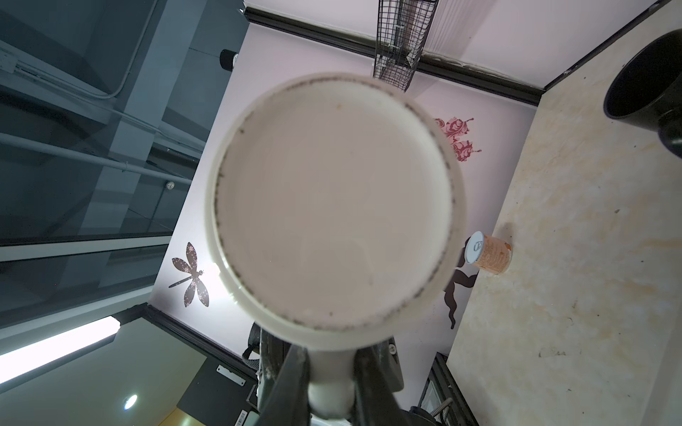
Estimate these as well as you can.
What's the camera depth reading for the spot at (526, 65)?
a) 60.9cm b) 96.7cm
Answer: a) 60.9cm
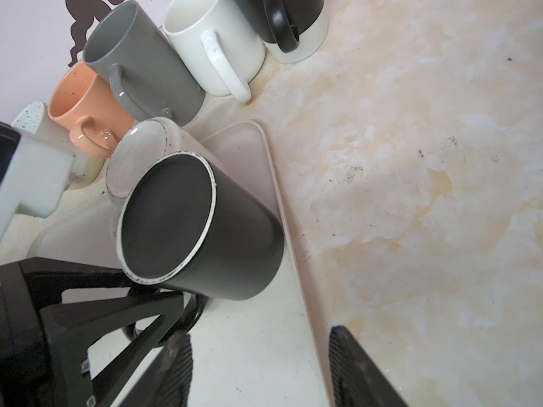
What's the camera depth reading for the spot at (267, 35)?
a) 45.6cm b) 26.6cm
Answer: b) 26.6cm
